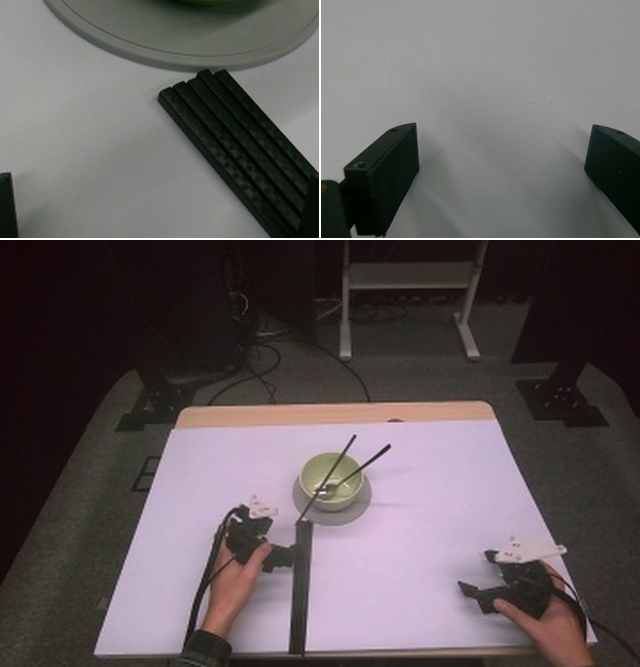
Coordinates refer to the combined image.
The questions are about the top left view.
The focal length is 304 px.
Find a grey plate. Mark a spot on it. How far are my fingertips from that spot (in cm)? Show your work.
Where the fingertips would meet: pixel (156, 184), depth ~ 11.4 cm
Grey plate: pixel (198, 39), depth ~ 13.4 cm
Forward = object depth - fingertip depth = 13.4 - 11.4 = 2.0 cm
Right of the fingertips ~ 2.0 cm
Down from the fingertips ~ -6.3 cm
Straight-line distance = sqrt(forward**2 + right**2 + down**2) = sqrt(2.0**2 + 2.0**2 + (-6.3)**2) = 6.9 cm
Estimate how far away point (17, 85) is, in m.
0.123
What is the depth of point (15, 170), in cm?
10.8
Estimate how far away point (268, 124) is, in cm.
11.8
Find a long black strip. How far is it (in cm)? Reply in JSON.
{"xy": [242, 143], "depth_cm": 11.4}
